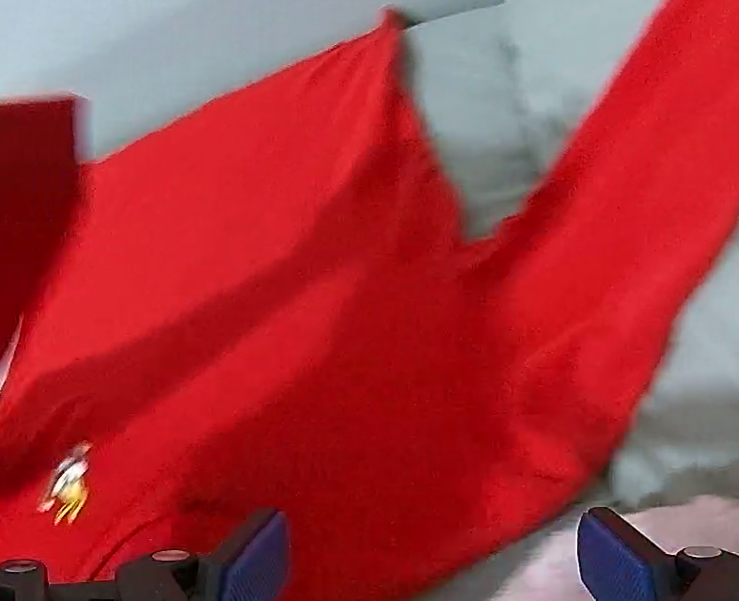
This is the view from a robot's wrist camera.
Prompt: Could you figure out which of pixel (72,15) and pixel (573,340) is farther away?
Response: Pixel (72,15).

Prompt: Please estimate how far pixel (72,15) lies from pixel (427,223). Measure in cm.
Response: 54.0 centimeters.

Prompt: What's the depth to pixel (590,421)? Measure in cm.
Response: 29.3 centimeters.

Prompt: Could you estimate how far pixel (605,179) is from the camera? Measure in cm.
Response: 36.3 centimeters.

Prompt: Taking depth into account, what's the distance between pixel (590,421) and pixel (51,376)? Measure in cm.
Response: 40.2 centimeters.

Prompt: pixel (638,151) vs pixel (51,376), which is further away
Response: Pixel (51,376).

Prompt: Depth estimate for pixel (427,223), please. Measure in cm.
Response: 42.8 centimeters.

